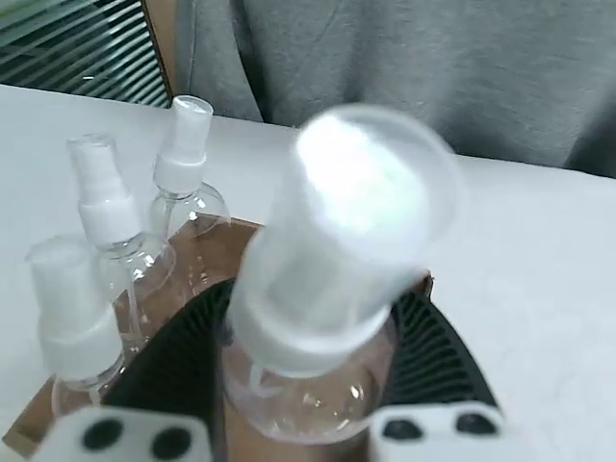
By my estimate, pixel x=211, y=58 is 46.0 cm from the camera.
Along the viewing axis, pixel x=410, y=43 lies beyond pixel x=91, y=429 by 31.3 cm.
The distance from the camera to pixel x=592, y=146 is 42.4 cm.
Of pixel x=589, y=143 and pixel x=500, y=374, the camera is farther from pixel x=589, y=143.
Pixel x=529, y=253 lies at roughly 33.2 cm from the camera.
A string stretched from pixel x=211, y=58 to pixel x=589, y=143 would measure 39.1 cm.
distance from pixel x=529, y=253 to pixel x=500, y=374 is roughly 11.1 cm
